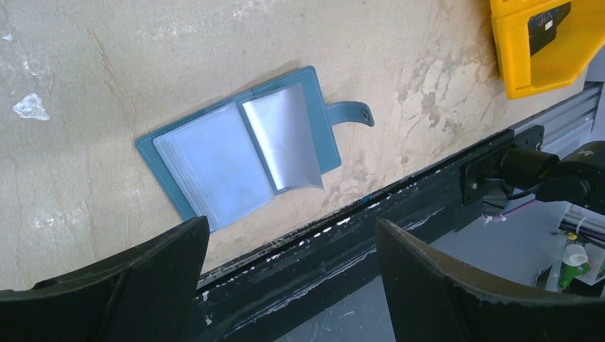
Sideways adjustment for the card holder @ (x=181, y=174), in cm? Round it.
Left 9 cm.
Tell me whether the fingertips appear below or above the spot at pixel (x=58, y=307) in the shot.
Above.
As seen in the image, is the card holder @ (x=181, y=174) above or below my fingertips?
Above.
